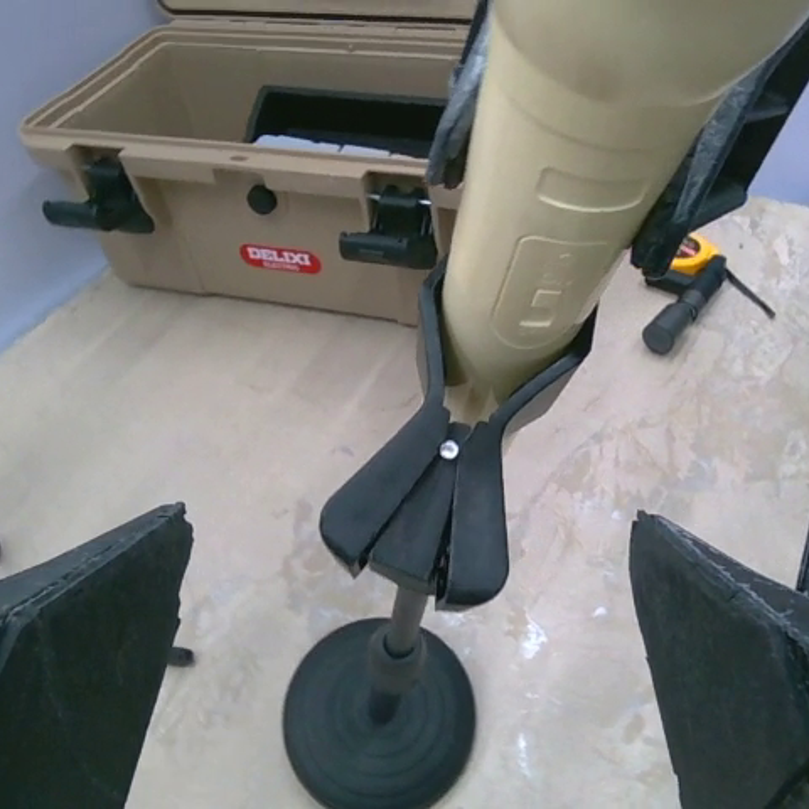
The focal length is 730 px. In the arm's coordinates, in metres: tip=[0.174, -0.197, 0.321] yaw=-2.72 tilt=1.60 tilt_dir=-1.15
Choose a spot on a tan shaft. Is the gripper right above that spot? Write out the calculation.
Tan shaft: pixel (609, 75)
Where the gripper would land: (410, 529)
Error right in the image ≈ 0.037 m
Error up in the image ≈ 0.012 m
Image right, in the arm's axes = (cos(yaw), sin(yaw)) = (cos(-2.72), sin(-2.72)) = (-0.912, -0.409)
Image up, in the arm's axes = (-sin(yaw), cos(yaw)) = (0.409, -0.912)
Move = error right × image right + error up × image up = 0.037 × (-0.912, -0.409) + 0.012 × (0.409, -0.912) = (-0.029, -0.026) m
New position = tip + move = (0.174, -0.197) + (-0.029, -0.026) = (0.145, -0.223) m
Length of the move = √((-0.029)² + (-0.026)²) = 0.039 m
Lined up (within 0.02 m)? 0.039 ≥ 0.02, so no
